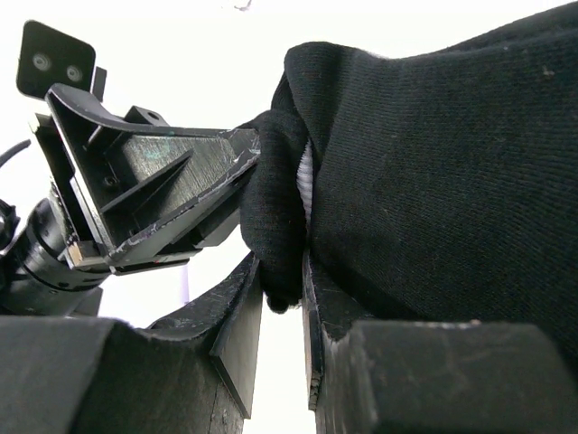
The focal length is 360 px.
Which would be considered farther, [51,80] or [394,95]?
[51,80]

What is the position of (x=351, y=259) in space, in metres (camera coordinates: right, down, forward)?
(0.018, 0.014, 0.118)

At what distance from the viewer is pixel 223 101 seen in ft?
0.971

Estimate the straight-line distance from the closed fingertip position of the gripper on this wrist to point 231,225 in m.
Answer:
0.052

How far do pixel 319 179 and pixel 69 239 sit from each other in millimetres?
123

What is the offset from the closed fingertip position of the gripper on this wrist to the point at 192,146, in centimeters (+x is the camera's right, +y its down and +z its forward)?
(-3.9, -4.8, 0.2)

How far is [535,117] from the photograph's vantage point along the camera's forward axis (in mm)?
65

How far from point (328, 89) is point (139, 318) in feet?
2.170

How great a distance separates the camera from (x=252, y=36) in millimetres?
219

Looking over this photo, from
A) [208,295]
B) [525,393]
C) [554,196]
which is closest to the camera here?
[525,393]

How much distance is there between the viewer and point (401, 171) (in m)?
0.095

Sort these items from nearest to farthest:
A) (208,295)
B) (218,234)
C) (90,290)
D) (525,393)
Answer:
(525,393)
(208,295)
(218,234)
(90,290)

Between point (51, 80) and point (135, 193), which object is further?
point (51, 80)

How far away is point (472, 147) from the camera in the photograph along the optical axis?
77 mm

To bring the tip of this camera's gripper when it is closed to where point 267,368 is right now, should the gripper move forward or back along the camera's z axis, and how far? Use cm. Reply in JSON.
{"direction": "forward", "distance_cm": 8.6}

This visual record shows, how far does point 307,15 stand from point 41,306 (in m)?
0.224

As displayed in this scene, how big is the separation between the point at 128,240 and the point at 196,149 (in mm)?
48

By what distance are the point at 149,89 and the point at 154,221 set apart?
452mm

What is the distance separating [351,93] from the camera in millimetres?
113

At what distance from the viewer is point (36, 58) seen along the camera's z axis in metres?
0.200

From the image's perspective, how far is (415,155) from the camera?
3.57 inches

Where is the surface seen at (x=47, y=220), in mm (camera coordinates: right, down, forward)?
(-135, 3, 190)

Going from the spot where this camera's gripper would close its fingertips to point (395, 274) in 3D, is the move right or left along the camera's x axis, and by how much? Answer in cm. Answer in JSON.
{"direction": "right", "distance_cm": 3.3}

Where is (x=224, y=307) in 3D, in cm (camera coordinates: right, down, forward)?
(-1.7, 2.2, 8.6)

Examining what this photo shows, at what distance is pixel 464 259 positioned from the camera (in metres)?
0.080

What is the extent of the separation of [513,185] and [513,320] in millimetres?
27

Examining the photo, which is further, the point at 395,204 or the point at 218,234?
the point at 218,234
